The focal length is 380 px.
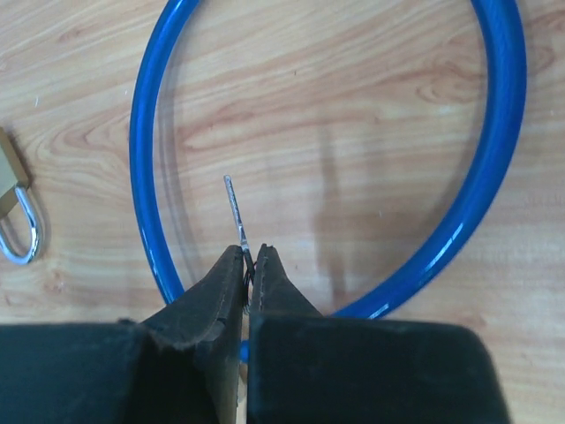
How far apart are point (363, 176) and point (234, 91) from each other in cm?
8.0

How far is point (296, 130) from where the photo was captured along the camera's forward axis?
0.185m

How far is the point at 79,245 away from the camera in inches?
10.32

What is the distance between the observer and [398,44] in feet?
0.529

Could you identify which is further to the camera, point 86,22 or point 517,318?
point 86,22

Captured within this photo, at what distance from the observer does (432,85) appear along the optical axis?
6.22 inches

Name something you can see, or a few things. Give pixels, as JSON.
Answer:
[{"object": "small silver key", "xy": [234, 209]}]

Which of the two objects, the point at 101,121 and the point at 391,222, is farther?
the point at 101,121

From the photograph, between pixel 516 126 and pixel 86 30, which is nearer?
pixel 516 126

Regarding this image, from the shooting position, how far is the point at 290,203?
19.1 cm

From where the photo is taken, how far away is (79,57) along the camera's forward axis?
0.785 feet

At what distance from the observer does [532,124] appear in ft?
0.479

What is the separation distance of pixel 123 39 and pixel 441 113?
0.185m

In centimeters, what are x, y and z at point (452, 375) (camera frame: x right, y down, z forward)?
(1.4, 1.4, 3.2)

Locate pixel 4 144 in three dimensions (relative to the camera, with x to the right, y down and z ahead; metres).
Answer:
(-0.207, -0.050, 0.268)

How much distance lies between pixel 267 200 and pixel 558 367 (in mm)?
140

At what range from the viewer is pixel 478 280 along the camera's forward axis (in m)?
0.161

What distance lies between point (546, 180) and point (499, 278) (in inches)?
1.64
